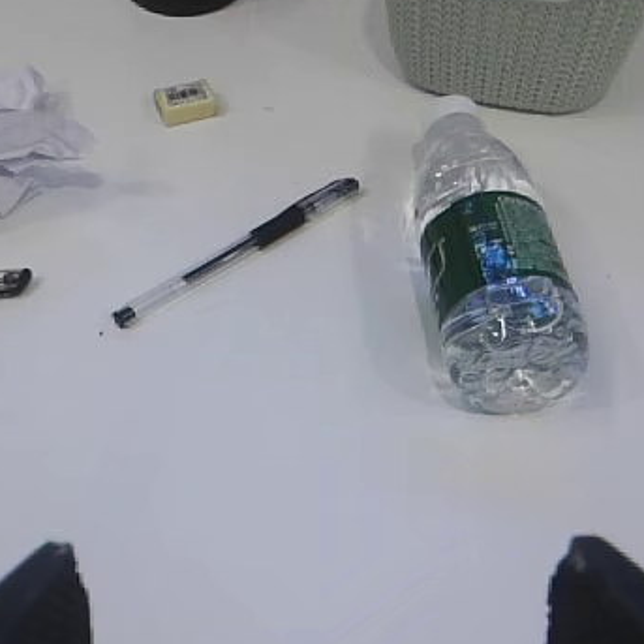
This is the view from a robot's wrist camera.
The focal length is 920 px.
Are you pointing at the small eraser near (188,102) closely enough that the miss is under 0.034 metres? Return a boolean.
False

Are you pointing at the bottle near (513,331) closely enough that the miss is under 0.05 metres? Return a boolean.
False

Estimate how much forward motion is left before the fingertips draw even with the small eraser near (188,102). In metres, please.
0.437 metres.

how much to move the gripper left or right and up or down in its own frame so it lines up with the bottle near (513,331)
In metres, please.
Right 0.081 metres, then down 0.060 metres.

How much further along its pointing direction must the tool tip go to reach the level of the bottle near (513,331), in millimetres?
230 millimetres.

